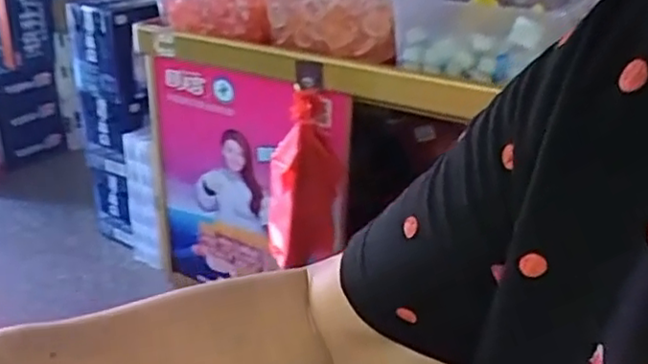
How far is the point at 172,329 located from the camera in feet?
1.131

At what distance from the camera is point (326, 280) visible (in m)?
0.379

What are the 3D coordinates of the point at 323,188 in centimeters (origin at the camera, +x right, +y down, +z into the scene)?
(-0.3, 1.3, 142.7)

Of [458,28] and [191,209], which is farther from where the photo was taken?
[191,209]

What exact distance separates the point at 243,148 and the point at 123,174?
0.620 meters

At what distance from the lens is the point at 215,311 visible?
366 mm

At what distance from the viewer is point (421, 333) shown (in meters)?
0.338

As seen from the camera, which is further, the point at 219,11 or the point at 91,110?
the point at 91,110

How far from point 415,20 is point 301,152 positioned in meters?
0.355

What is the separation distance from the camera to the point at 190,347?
348mm

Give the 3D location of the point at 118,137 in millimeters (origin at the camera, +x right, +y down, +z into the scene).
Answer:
(-617, -134, 1953)

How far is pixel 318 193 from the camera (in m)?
1.421

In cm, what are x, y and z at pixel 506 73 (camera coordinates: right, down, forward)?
(32.4, -19.6, 126.0)

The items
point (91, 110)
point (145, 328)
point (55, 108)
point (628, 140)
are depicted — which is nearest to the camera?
point (628, 140)

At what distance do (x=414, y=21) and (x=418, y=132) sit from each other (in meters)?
0.755

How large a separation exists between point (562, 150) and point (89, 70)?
1.918 meters

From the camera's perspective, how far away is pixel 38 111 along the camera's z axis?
2720mm

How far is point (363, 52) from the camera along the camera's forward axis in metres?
1.420

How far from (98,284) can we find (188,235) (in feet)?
1.223

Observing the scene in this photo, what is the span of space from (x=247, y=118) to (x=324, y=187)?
12.24 inches

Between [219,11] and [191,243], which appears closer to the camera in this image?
[219,11]

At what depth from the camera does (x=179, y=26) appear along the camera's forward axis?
1.602 m

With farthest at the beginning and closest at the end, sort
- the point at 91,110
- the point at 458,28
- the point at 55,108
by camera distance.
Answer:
the point at 55,108 > the point at 91,110 > the point at 458,28
